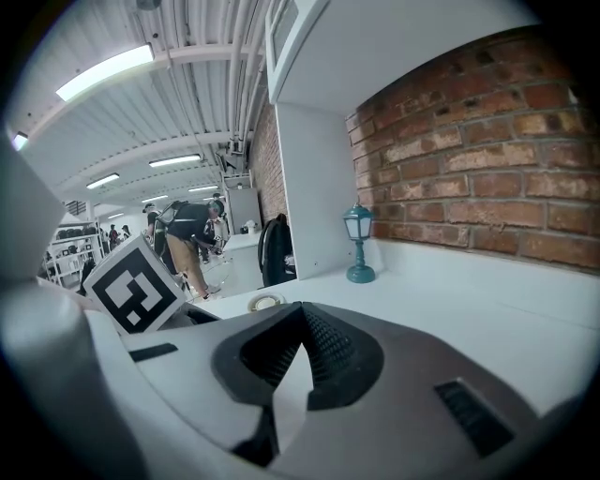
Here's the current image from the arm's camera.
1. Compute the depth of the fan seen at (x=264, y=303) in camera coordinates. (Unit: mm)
That's 313 mm.
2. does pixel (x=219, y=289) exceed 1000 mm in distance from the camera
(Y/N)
Y.
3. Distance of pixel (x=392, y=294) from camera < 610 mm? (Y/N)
Y.
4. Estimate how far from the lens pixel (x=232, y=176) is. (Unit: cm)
Its depth is about 298.6 cm.
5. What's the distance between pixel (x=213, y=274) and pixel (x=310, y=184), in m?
approx 3.378 m
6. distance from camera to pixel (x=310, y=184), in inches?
Somewhere near 14.9 in.
